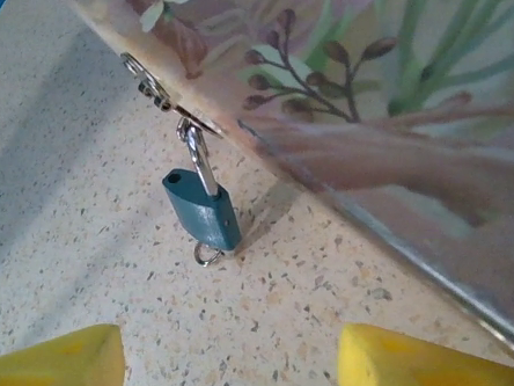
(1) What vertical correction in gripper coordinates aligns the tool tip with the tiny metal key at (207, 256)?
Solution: In the gripper's own frame, the vertical correction needed to align with the tiny metal key at (207, 256) is 3.5 centimeters down.
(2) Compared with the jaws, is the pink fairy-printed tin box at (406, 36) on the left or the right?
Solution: It's right for the pink fairy-printed tin box at (406, 36).
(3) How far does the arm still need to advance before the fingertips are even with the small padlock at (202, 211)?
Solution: 5.9 centimeters.
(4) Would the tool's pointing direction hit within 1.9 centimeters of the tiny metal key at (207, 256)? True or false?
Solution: False
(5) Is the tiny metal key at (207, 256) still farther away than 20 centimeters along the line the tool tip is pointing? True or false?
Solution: False
